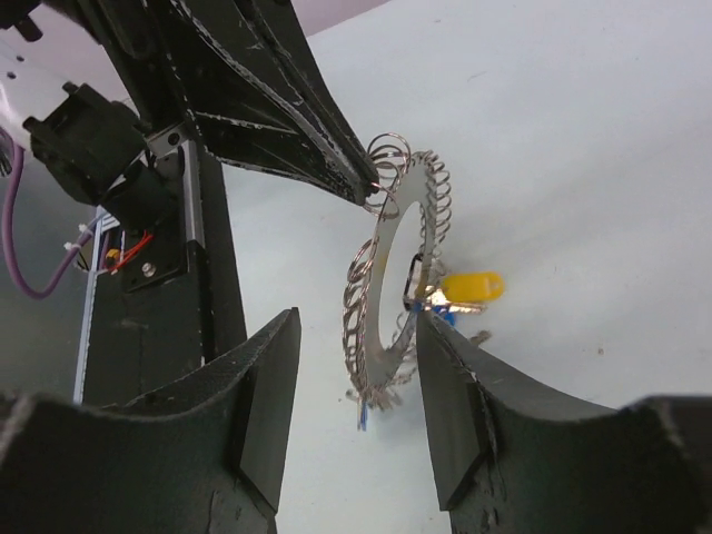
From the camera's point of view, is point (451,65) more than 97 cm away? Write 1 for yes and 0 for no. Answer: 0
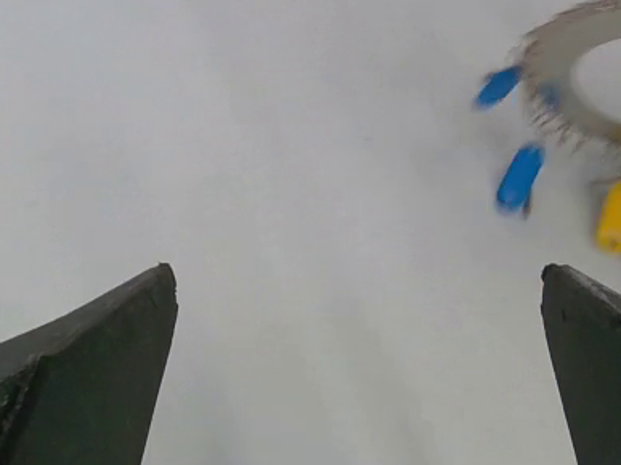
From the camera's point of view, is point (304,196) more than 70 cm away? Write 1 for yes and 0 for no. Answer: 0
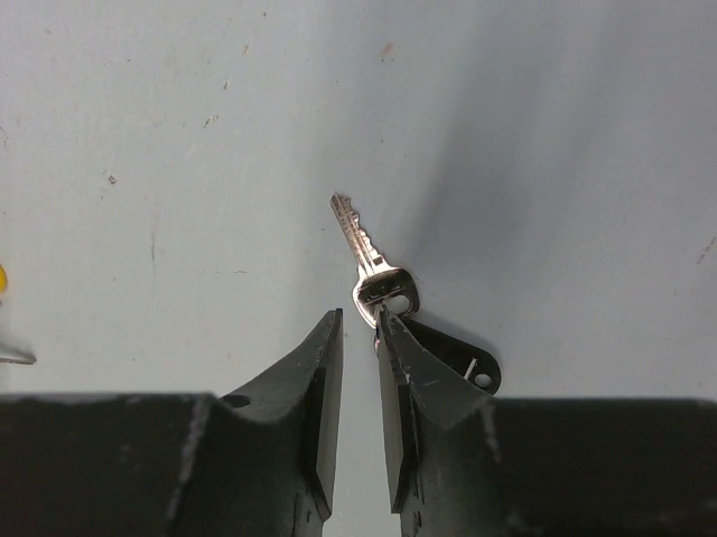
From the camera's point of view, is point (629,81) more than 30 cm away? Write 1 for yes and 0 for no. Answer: 0
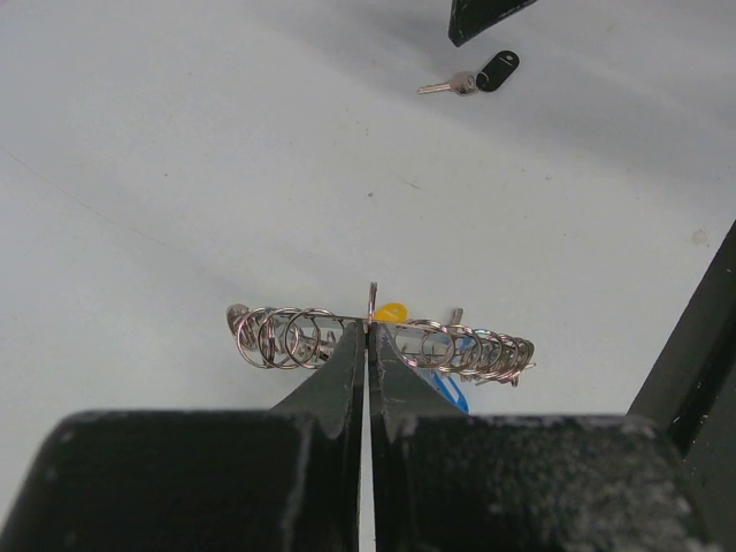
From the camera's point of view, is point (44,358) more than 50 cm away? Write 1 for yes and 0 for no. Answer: 0
